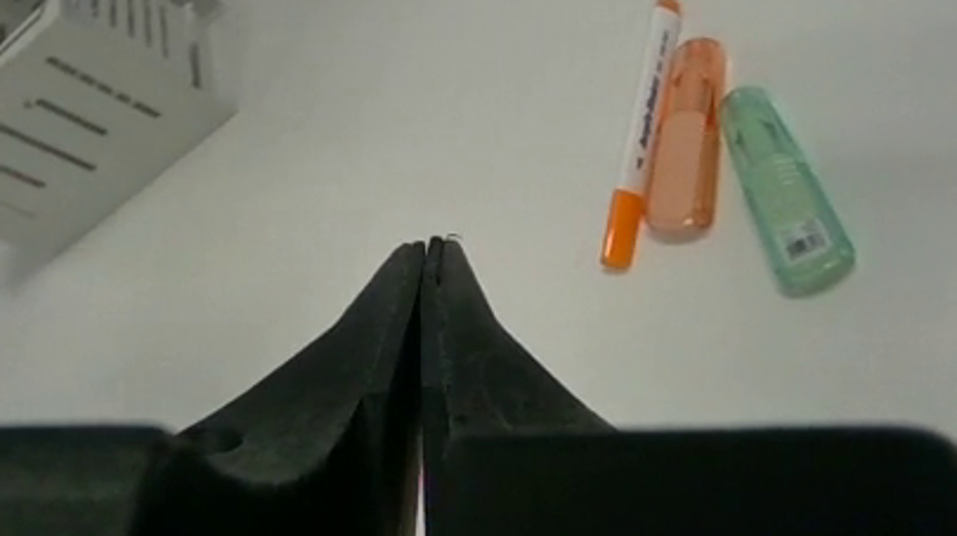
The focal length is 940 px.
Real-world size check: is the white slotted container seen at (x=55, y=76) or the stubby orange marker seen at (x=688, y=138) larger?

The white slotted container

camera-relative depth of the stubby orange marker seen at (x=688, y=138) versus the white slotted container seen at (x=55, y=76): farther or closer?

Closer

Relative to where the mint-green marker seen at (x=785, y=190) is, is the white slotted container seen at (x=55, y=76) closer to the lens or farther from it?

Farther

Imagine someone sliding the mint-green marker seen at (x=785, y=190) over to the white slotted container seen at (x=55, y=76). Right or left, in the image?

Left

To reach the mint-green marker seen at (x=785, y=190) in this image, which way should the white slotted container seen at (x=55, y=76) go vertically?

Down

